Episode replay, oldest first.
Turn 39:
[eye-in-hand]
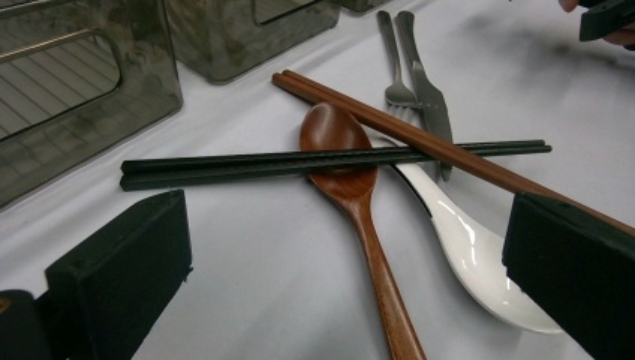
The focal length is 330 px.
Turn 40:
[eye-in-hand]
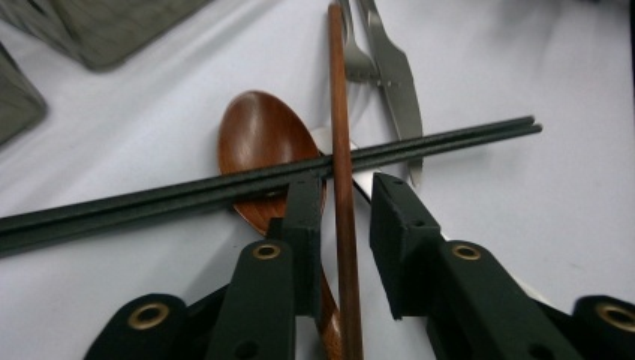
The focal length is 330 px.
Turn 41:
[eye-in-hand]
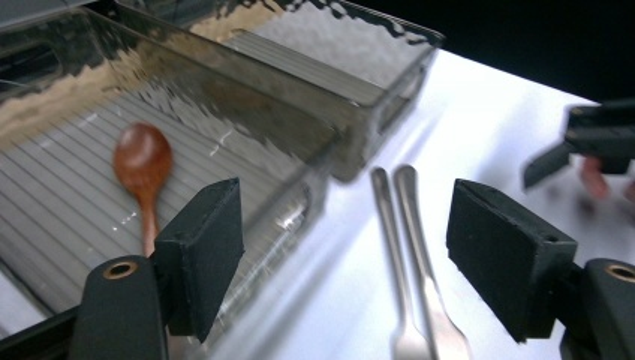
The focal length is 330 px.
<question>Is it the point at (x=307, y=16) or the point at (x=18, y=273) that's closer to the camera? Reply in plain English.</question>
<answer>Looks like the point at (x=18, y=273).</answer>
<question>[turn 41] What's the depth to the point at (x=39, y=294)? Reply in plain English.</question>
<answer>About 19.0 cm from the camera.</answer>
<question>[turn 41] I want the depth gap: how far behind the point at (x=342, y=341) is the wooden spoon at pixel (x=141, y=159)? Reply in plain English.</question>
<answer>That's about 4.9 cm.</answer>
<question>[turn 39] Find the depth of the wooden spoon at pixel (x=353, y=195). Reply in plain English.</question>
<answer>I'd estimate 16.7 cm.</answer>
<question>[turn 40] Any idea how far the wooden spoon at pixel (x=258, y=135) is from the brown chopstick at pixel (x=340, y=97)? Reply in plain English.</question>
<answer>Roughly 4.1 cm in a straight line.</answer>
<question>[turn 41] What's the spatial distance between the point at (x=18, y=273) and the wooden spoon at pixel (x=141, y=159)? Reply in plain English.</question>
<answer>It's about 9.8 cm.</answer>
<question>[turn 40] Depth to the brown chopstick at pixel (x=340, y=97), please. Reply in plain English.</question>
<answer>Approximately 14.6 cm.</answer>
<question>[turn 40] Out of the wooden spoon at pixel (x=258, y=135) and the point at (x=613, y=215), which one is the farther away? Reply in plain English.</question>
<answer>The point at (x=613, y=215) is deeper.</answer>
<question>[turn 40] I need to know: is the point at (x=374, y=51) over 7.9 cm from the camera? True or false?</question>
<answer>True</answer>
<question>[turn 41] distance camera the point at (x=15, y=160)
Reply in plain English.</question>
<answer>About 25.2 cm from the camera.</answer>
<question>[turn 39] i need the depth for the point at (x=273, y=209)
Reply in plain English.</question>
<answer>16.8 cm, roughly.</answer>
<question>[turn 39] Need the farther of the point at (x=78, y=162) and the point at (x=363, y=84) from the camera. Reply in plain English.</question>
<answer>Farther: the point at (x=363, y=84)</answer>
